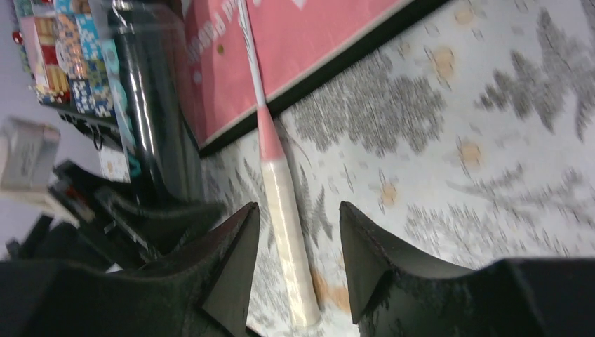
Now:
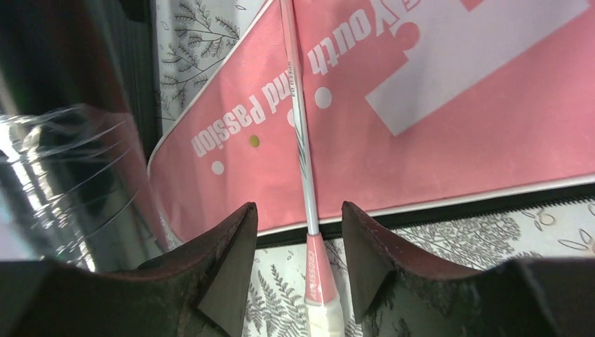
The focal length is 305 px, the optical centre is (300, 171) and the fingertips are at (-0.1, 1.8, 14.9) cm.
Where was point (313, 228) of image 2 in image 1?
[260, 102]
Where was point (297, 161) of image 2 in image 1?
[247, 54]
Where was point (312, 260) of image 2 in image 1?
[261, 130]
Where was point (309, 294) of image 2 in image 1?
[261, 157]
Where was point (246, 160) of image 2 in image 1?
[216, 66]
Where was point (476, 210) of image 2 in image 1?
[360, 53]
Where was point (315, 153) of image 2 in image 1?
[257, 43]
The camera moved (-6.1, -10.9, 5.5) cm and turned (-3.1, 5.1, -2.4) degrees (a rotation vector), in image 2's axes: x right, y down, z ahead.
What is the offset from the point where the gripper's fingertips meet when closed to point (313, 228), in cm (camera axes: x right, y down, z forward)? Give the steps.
In image 1: (260, 102)
Lens distortion: small
Without the rotation = (260, 102) rotated by (3.1, -5.1, 2.4) degrees = (235, 81)
Shift in y = 81 - 228 = -147 px
Pixels from centre = 81 - 171 = -90 px
Depth = (focal length × move down - pixels from centre × move ahead) / shift = (305 × (-10.9) - (-90) × 5.5) / (-147) = (-3324.5 - (-495)) / (-147) = -2829.5 / (-147) = 19.2 cm
Right of the camera = (x - centre x) × depth / focal length = (313 - 300) × 19.2 / 305 = 0.8 cm
Down from the camera = (y - centre y) × depth / focal length = (228 - 171) × 19.2 / 305 = 3.6 cm
From the fingertips = (right, down, depth) - fingertips = (0.8, 3.6, 19.2) - (-0.1, 1.8, 14.9) = (0.9, 1.8, 4.3) cm
Would the fingertips close on that exact spot? no
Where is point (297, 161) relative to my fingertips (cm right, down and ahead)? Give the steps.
In image 1: (247, 54)
Lens distortion: small
Without the rotation = (247, 54) rotated by (3.1, -5.1, 2.4) degrees = (223, 29)
Shift in y = 29 - 161 = -132 px
Pixels from centre = 29 - 171 = -142 px
Depth = (focal length × move down - pixels from centre × move ahead) / shift = (305 × (-10.9) - (-142) × 5.5) / (-132) = (-3324.5 - (-781)) / (-132) = -2543.5 / (-132) = 19.3 cm
Right of the camera = (x - centre x) × depth / focal length = (297 - 300) × 19.3 / 305 = -0.2 cm
Down from the camera = (y - centre y) × depth / focal length = (161 - 171) × 19.3 / 305 = -0.6 cm
From the fingertips = (right, down, depth) - fingertips = (-0.2, -0.6, 19.3) - (-0.1, 1.8, 14.9) = (-0.1, -2.4, 4.4) cm
Would the fingertips close on that exact spot? no
